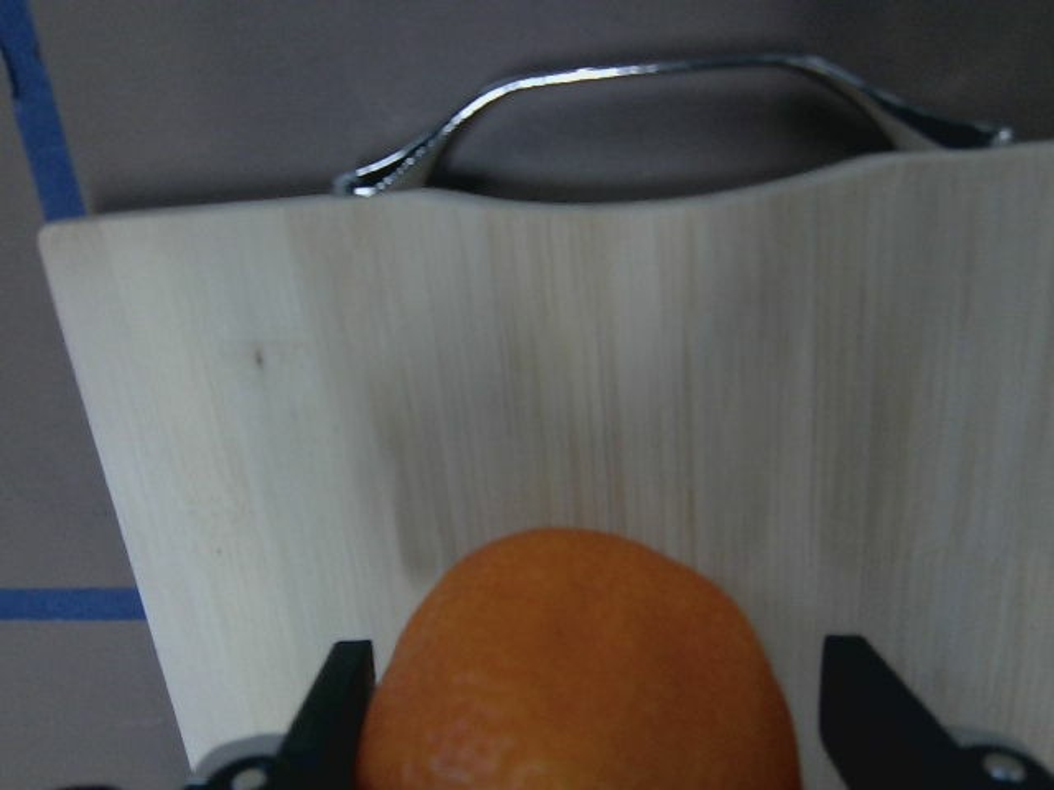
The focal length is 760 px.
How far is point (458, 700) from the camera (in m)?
0.117
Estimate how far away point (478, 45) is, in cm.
13.9
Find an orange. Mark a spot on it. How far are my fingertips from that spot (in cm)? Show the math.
Where the fingertips would meet: pixel (590, 671), depth ≈ 16.0 cm
Orange: pixel (575, 675), depth ≈ 11.9 cm
Forward = object depth - fingertip depth = 11.9 - 16.0 = -4.1 cm
Right of the fingertips ≈ -0.6 cm
Down from the fingertips ≈ -1.4 cm
Straight-line distance = √(forward² + right² + down²) = √((-4.1)² + (-0.6)² + (-1.4)²) = 4.4 cm
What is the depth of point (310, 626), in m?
0.181
